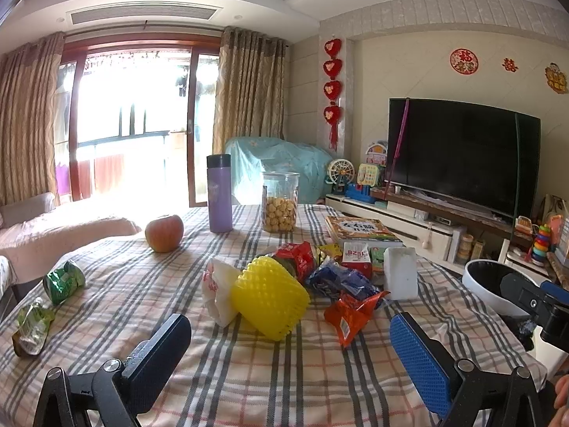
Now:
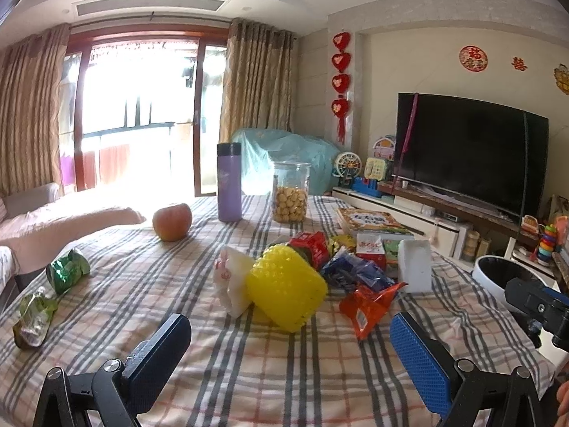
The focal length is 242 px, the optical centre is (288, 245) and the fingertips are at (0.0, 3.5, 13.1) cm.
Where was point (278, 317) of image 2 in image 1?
[263, 327]
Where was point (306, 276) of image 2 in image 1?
[288, 287]
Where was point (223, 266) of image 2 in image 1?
[210, 277]
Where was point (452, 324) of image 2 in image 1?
[438, 331]
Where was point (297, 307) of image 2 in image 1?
[280, 317]
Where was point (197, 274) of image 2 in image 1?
[187, 286]
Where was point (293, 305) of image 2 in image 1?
[276, 315]
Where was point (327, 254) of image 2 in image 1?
[312, 264]
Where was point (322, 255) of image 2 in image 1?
[307, 265]
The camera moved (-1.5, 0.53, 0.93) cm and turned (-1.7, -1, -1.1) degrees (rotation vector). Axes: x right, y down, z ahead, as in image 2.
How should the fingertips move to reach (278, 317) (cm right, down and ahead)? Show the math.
Same point in image 1: (263, 327)
Lens distortion: too large to triangulate
Depth: about 25.4 cm
Right of the camera: about -1.1 cm
Down from the camera: about 7.8 cm
Offset = (right, down, depth) - fingertips = (-1.1, 7.8, 25.4) - (0.0, 3.5, 13.1) = (-1.1, 4.3, 12.3) cm
Between the fingers? no
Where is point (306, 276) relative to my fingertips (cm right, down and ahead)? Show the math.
Same point in image 1: (288, 287)
Lens distortion: small
With the camera's turn undone = (288, 287) rotated by (1.7, 1, 1.1) degrees = (291, 280)
Parallax in x = 291 - 306 = -15 px
Pixels from centre = 291 - 288 = 3 px
Depth = (focal length * move right - pixels from centre * move ahead) / parallax = (242 * (-1.5) - 3 * 0.93) / (-15) = (-363 - 2.79) / (-15) = -365.79 / (-15) = 24.4 cm
Right of the camera = (x - centre x) * depth / focal length = (306 - 288) * 24.4 / 242 = 1.8 cm
Down from the camera = (y - centre y) * depth / focal length = (276 - 245) * 24.4 / 242 = 3.1 cm
Offset = (right, down, depth) - fingertips = (1.8, 3.1, 24.4) - (0.0, 3.5, 13.1) = (1.8, -0.4, 11.3) cm
Between the fingers? no
